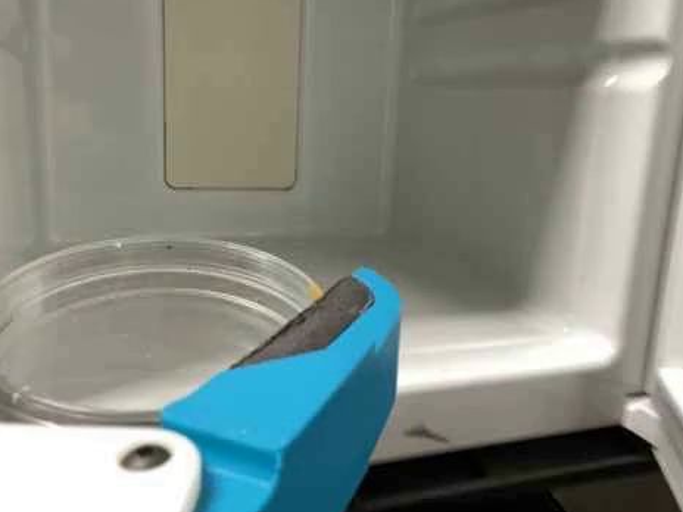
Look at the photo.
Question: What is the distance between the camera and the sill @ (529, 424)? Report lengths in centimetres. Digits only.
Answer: 30.9

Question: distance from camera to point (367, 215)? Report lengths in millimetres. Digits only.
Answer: 551

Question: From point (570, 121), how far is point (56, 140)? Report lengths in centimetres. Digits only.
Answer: 34.4

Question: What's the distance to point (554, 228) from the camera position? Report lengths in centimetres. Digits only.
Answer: 35.9

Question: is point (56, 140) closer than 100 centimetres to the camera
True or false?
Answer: true

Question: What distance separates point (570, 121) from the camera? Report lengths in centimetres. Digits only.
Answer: 34.3

